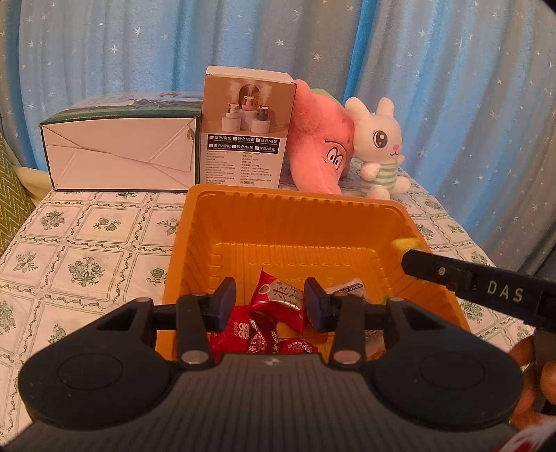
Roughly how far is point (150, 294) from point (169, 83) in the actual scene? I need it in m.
0.615
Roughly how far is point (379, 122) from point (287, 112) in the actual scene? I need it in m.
0.162
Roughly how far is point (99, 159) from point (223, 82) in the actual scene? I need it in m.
0.224
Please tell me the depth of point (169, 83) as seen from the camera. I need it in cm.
61.6
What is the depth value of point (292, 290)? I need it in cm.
24.0
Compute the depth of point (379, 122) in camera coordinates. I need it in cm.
39.5
